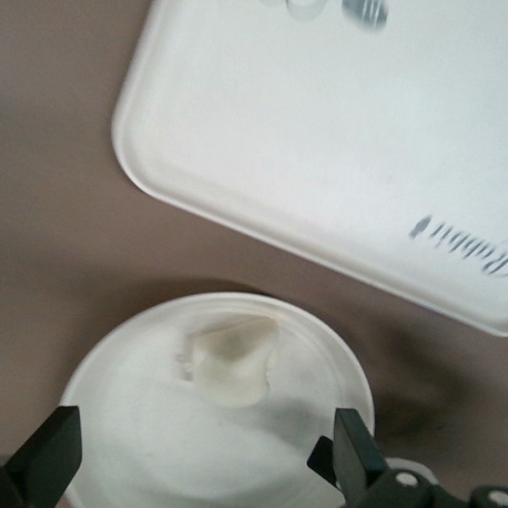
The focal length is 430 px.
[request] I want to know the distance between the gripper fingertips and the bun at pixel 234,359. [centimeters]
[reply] 10.1 cm.
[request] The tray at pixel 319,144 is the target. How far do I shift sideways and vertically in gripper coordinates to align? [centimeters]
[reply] Right 6.0 cm, then up 12.7 cm.
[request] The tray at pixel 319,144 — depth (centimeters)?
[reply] 24.8 cm.
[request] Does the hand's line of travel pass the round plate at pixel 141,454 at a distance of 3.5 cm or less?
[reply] No.
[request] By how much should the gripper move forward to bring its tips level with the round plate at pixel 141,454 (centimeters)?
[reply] 11.5 cm.
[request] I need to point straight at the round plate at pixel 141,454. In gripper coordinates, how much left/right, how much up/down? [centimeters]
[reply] Left 5.2 cm, then down 7.0 cm.
